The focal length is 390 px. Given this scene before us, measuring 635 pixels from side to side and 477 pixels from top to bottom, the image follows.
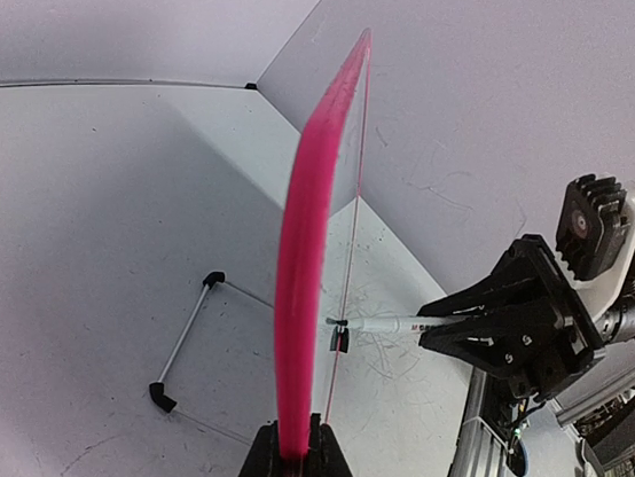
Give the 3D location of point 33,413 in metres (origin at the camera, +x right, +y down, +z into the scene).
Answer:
(-0.186, 0.116, 0.192)

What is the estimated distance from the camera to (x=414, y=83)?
71.2 cm

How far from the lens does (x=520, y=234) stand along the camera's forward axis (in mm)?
691

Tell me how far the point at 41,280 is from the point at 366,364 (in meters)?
0.363

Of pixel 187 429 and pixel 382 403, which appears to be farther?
pixel 382 403

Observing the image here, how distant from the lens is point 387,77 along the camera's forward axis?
0.731m

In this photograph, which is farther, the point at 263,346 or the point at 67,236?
the point at 263,346

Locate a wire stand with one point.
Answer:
[183, 336]

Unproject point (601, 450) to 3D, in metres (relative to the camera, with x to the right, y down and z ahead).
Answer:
(0.854, 0.624, 0.834)

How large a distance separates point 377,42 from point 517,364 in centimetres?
69.2

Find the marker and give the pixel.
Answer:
(394, 325)

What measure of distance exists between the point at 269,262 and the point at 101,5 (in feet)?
1.345

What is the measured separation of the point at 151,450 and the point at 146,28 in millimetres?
550

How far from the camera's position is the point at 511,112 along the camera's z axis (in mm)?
646

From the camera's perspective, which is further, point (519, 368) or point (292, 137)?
point (292, 137)

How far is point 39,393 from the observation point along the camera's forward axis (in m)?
0.203

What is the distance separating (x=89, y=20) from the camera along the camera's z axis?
0.398 metres

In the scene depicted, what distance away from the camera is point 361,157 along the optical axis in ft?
2.605

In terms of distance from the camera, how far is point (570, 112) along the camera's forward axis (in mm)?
595
